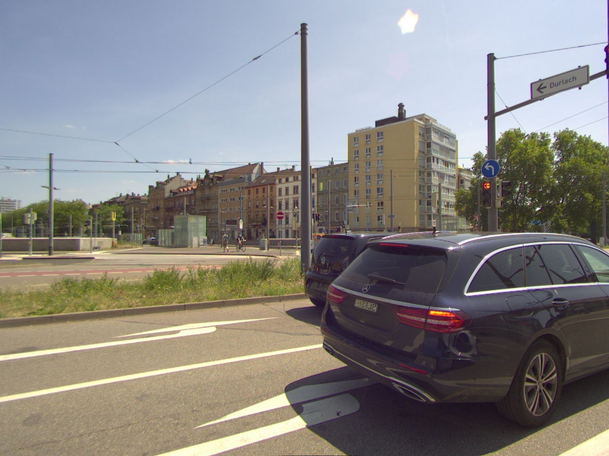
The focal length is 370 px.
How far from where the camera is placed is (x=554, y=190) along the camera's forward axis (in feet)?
208

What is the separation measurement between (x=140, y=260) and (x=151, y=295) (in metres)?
15.3

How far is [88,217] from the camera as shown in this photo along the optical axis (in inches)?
1488

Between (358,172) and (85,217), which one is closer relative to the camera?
(85,217)

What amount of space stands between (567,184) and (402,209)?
27.0m

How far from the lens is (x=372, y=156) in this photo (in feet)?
247

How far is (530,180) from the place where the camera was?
59957 mm

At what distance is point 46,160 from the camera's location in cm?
2791

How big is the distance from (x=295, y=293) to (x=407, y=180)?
65357 millimetres

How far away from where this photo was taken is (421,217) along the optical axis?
71.9 metres

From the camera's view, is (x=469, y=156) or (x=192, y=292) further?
(x=469, y=156)

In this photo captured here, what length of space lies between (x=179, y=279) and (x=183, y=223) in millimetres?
43438

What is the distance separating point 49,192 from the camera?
2799 cm

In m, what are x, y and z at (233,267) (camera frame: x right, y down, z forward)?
(-1.94, 1.05, 10.37)

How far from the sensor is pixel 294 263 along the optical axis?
12.1 m

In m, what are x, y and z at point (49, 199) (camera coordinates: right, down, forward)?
(-18.37, -1.99, 27.92)

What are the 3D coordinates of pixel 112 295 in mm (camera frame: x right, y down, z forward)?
(-3771, 1271, 7545)

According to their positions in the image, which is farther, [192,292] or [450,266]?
[192,292]

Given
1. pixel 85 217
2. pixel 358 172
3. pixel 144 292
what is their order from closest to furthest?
pixel 144 292 → pixel 85 217 → pixel 358 172

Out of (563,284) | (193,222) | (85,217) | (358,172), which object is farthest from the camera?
(358,172)

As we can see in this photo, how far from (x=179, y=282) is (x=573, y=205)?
71243mm

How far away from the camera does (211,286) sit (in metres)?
8.91

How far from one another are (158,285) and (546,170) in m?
69.0
